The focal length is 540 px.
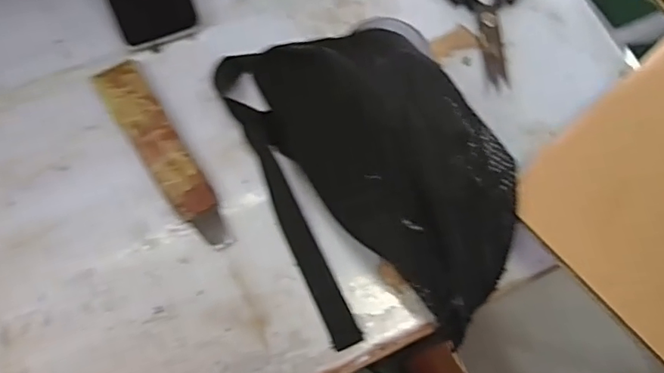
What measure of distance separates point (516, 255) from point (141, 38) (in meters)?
0.373

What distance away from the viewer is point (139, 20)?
18.73 inches

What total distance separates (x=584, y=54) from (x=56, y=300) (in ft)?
1.652

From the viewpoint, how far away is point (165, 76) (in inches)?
18.66

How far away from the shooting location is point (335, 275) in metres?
0.427

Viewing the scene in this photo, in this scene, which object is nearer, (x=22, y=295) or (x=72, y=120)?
(x=22, y=295)

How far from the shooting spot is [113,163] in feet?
1.487

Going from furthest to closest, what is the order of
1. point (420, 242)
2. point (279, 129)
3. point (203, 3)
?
point (203, 3) > point (279, 129) > point (420, 242)

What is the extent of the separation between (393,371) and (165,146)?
32.55 inches

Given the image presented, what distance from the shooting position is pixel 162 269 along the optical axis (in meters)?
0.430

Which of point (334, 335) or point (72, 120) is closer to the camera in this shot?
point (334, 335)

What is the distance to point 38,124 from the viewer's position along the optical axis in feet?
1.493

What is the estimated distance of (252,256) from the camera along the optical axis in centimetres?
43.2

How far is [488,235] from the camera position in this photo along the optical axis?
0.390 metres

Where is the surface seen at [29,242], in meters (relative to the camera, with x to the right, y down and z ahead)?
(-0.241, 0.045, 0.427)

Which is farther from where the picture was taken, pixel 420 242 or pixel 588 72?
pixel 588 72

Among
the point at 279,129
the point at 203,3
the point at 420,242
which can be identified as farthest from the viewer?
the point at 203,3

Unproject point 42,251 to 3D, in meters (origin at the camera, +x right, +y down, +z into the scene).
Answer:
(-0.230, 0.051, 0.427)

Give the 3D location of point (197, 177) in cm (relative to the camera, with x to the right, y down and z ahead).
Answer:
(-11.0, -0.8, 44.0)

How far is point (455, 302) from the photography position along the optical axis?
0.380m

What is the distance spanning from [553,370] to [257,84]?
603mm

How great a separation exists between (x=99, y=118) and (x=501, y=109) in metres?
0.352

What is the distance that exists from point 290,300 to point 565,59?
0.336 metres
